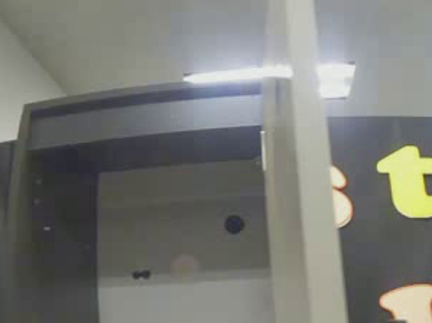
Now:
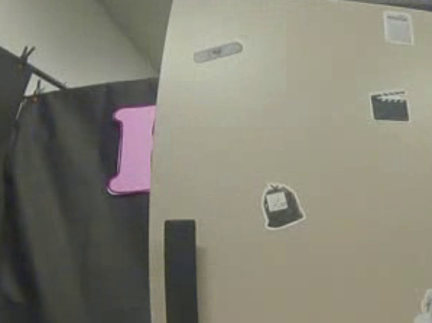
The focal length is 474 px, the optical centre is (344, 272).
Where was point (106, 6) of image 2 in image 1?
[32, 45]
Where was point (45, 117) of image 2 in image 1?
out of view
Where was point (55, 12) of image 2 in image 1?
out of view
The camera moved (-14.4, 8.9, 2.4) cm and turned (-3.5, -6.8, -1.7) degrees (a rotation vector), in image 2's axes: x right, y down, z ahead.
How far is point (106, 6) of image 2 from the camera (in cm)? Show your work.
In image 1: (32, 45)
Lens distortion: too large to triangulate
Depth by eye ≈ 219.1 cm
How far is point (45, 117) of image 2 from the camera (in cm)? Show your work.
In image 1: out of view, so can't triangulate
Depth by eye ≈ 116.3 cm
